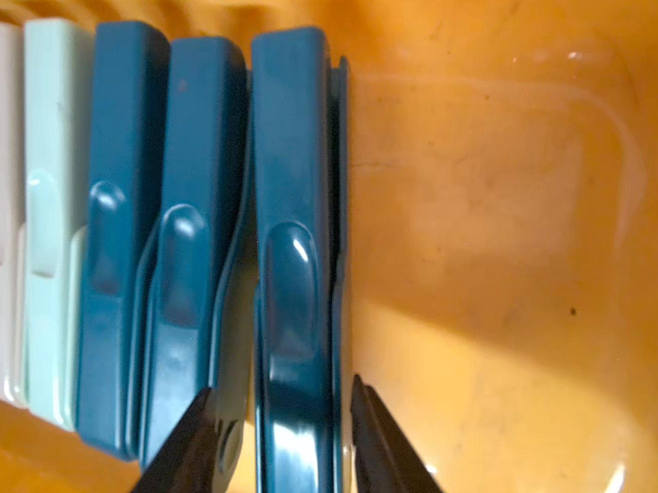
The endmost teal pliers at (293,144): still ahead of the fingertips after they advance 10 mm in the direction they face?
Yep
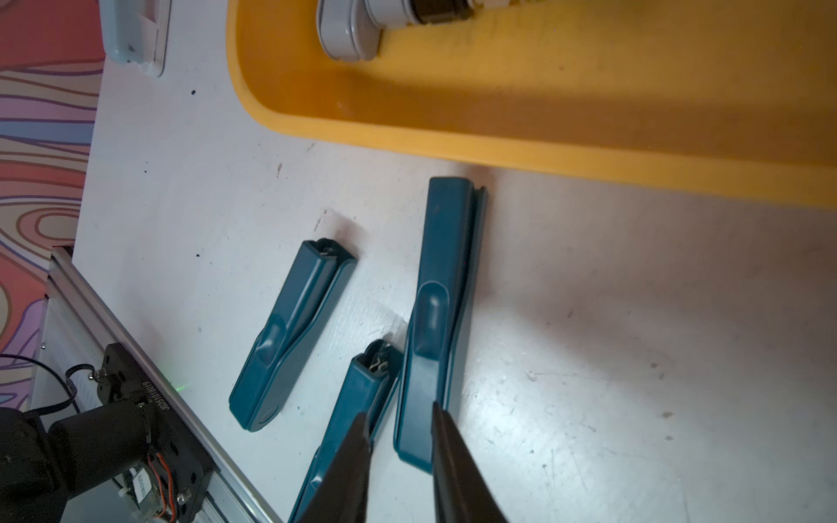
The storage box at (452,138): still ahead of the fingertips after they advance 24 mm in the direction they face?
Yep
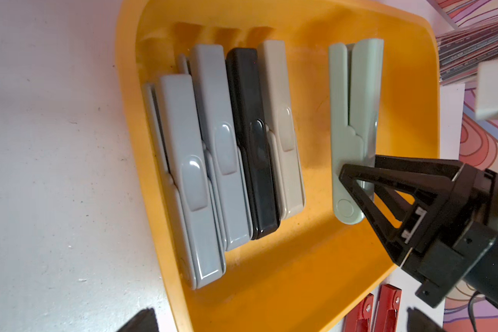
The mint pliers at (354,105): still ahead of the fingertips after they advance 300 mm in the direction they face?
Nope
